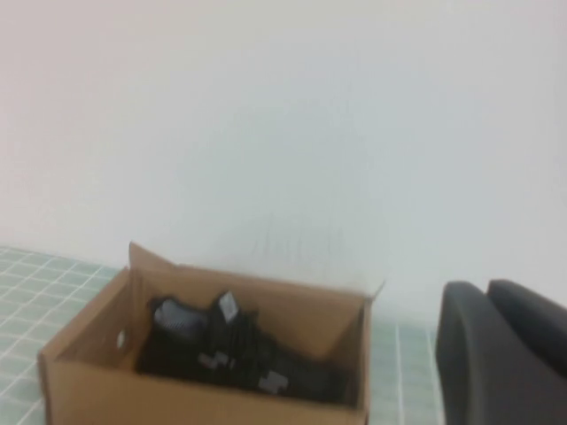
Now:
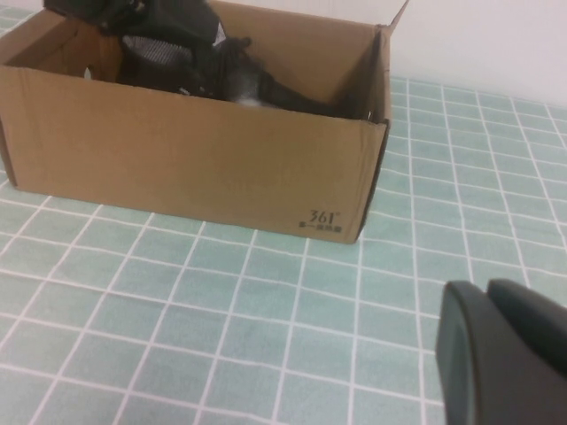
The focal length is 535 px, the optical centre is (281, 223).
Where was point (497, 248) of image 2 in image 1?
out of view
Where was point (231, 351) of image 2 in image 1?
out of view
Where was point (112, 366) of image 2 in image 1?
out of view
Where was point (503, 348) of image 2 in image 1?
on the gripper
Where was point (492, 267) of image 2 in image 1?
out of view
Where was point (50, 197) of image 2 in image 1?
out of view
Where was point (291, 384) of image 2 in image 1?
out of view
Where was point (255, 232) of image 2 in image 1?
out of view
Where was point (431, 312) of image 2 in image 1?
out of view
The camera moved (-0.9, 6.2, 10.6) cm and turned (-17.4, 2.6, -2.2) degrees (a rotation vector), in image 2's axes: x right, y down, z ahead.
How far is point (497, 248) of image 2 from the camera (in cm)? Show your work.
Same point in image 1: out of view, so can't triangulate
Depth by eye ≈ 51.0 cm
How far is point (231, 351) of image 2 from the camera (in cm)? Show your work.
Same point in image 1: out of view, so can't triangulate
Depth by eye ≈ 39.0 cm
